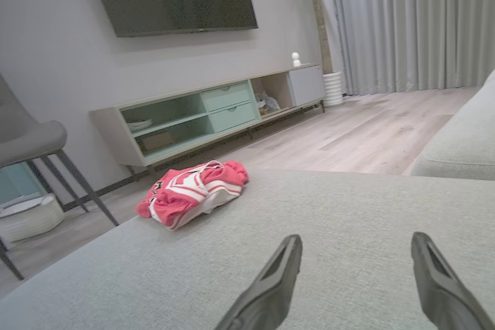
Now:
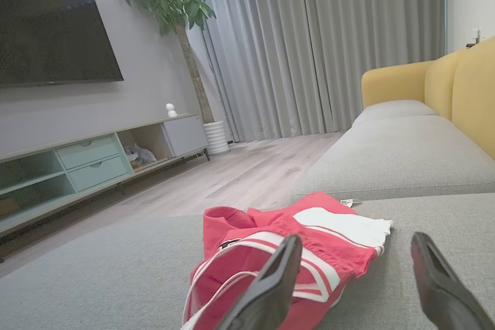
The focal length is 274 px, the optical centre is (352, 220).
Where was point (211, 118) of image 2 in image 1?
[330, 69]
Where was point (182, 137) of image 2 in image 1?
[303, 87]
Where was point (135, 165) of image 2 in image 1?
[262, 112]
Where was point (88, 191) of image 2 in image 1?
[224, 132]
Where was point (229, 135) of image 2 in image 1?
[344, 87]
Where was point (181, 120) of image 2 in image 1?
[304, 69]
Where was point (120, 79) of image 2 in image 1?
[255, 26]
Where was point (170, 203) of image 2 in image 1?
[288, 151]
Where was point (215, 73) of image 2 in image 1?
[339, 20]
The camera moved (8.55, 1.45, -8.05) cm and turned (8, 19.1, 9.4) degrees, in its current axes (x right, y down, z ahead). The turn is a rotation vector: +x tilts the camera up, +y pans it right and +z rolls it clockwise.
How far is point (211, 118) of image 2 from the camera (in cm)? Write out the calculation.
Same point in image 1: (330, 69)
Lens distortion: small
With the camera's turn undone = (330, 69) rotated by (-8, -19.1, -9.4) degrees = (214, 117)
Disparity in x = 214 - 211 = 3 px, too small to triangulate
Depth by eye ~ 321.1 cm
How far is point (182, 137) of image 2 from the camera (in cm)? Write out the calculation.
Same point in image 1: (303, 87)
Lens distortion: small
With the camera's turn undone = (303, 87) rotated by (-8, -19.1, -9.4) degrees = (184, 135)
Disparity in x = 184 - 182 = 2 px, too small to triangulate
Depth by eye ~ 259.8 cm
